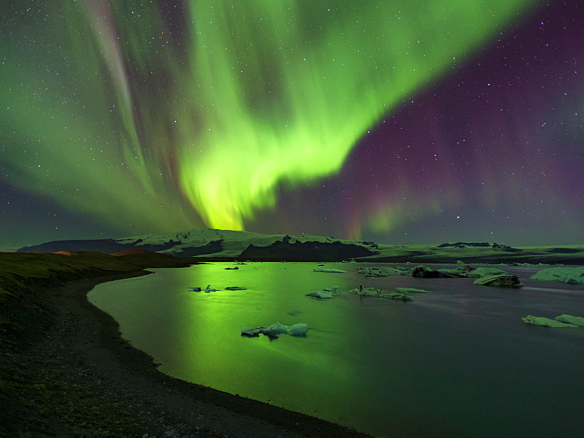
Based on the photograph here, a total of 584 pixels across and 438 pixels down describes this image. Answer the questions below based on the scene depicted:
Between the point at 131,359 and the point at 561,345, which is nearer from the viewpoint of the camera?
the point at 131,359

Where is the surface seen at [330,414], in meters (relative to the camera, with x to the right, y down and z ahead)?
(0.86, 4.37, 6.14)

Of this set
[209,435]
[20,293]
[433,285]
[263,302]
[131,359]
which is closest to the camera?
[209,435]

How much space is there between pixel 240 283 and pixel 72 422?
37485 millimetres

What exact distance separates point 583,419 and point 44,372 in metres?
12.8

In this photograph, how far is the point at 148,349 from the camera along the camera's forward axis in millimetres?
10323

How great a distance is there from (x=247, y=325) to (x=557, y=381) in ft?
40.3

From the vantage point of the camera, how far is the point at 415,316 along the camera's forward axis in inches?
676

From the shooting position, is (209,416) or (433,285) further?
(433,285)

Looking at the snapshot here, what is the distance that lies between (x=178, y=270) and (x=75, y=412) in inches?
3022

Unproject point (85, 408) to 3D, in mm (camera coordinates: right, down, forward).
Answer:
(-3924, 3625, 5270)

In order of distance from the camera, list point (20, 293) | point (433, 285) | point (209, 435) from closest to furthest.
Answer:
1. point (209, 435)
2. point (20, 293)
3. point (433, 285)

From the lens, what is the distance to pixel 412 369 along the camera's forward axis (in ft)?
29.2

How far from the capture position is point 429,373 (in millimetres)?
8538

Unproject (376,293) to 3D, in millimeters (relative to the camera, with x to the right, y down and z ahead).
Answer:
(8437, 7511, 27508)

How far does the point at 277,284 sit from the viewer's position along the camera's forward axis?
132 ft

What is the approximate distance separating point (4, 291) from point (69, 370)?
29.7 ft

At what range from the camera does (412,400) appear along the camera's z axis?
680cm

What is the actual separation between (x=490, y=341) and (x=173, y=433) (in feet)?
43.4

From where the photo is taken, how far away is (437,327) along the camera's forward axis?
576 inches

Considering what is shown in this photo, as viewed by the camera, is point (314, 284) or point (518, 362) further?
point (314, 284)

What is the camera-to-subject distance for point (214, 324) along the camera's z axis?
1516cm

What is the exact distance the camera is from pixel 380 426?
5.70 meters
